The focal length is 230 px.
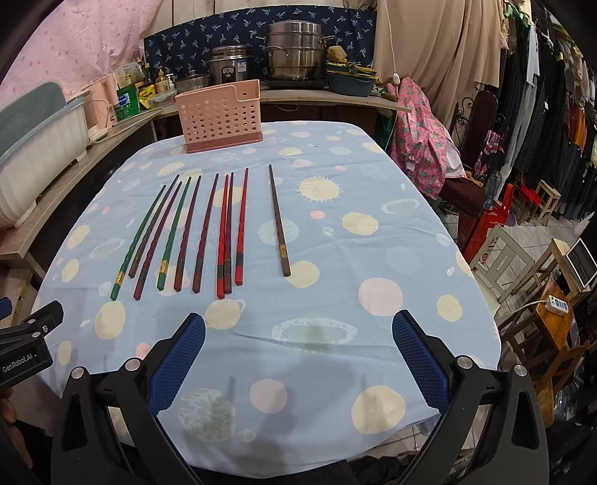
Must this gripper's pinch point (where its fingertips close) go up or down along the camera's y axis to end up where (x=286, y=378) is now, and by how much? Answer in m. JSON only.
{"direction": "down", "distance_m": 0.067}

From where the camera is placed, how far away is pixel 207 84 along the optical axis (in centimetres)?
88.5

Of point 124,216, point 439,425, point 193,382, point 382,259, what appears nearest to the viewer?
point 439,425

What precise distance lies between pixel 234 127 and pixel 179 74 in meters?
1.20

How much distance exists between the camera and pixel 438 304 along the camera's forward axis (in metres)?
0.21

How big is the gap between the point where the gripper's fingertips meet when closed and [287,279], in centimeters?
10.7

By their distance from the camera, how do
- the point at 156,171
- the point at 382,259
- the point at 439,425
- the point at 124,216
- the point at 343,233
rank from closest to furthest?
the point at 439,425
the point at 382,259
the point at 343,233
the point at 124,216
the point at 156,171

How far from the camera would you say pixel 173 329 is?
0.19m

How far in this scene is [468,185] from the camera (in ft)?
3.03

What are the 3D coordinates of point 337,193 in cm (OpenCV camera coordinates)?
(5.6, -8.7, 33.8)

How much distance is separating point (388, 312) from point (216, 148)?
0.48 metres

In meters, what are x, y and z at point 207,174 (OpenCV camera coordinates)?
(-0.168, -0.139, 0.382)

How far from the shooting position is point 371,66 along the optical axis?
0.97m

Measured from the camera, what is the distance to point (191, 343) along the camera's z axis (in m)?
0.09

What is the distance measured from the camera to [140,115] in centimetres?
66.7

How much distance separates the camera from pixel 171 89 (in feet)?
3.11

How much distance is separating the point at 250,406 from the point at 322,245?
0.18m

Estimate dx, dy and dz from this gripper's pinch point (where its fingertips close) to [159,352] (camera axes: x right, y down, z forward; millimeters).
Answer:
(-57, 4, -56)

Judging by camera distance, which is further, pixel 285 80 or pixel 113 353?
pixel 285 80

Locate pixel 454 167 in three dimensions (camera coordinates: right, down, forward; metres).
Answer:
(0.778, -0.421, 0.920)

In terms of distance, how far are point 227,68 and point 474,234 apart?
1574 mm

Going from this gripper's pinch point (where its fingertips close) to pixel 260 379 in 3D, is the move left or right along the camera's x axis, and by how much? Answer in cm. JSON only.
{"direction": "left", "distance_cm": 3.3}

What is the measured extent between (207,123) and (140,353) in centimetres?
45.8

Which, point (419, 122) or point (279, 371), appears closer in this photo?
point (279, 371)

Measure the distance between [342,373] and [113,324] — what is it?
0.24 meters

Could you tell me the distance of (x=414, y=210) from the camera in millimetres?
313

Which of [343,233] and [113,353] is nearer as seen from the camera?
[113,353]
